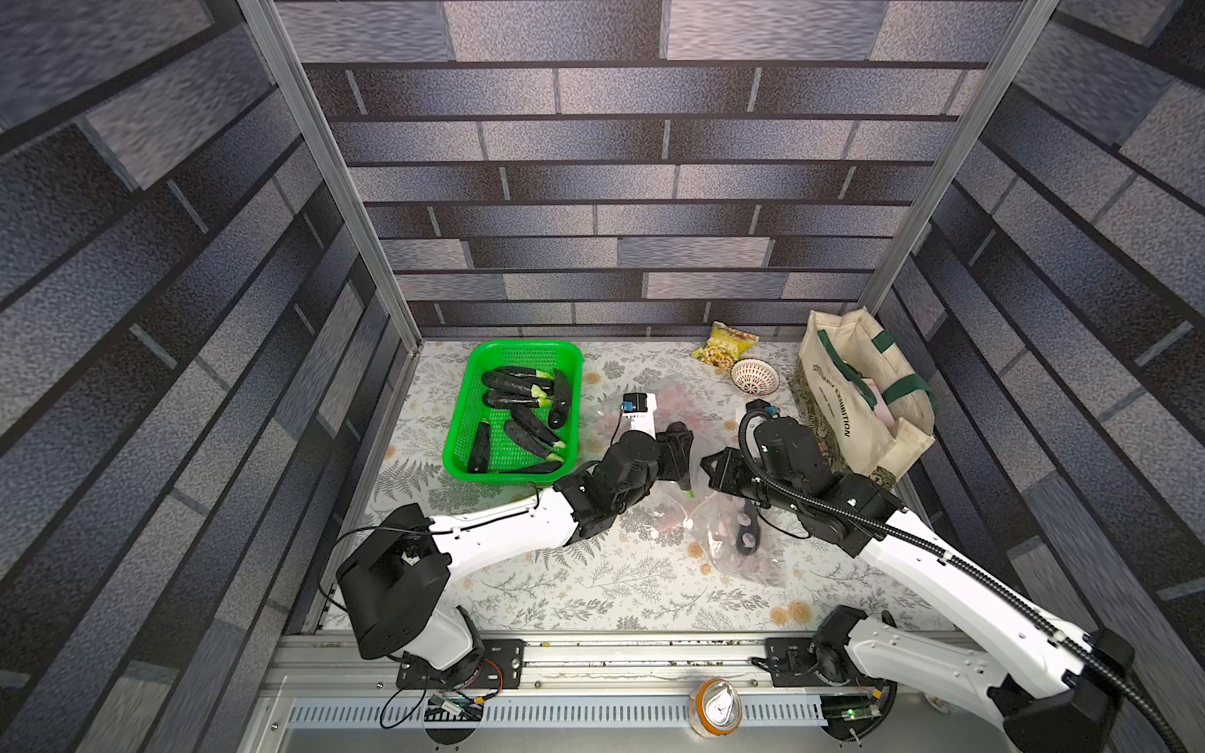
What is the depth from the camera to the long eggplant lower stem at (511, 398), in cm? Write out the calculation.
Real size ≈ 12.4 cm
Edge pixels: (484, 398), (538, 398)
Size in pixels = 538 - 484 = 54 px
Focal length ≈ 450 px
Distance from the camera = focal length * real size / size in pixels = 450 * 12.4 / 54 = 103.3 cm
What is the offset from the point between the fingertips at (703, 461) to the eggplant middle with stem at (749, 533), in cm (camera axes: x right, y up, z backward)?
10.3, -14.9, -8.7
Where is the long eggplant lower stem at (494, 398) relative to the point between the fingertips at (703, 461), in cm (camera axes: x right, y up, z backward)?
-42.3, 9.5, -30.2
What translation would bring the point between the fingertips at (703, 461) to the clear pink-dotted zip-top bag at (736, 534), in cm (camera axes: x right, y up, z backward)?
8.1, -15.3, -9.3
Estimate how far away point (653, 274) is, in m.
1.125
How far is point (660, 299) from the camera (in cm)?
117.9
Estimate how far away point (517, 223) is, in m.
1.014
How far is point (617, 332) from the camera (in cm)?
126.9
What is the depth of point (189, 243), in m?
0.594
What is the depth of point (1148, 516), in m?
0.570
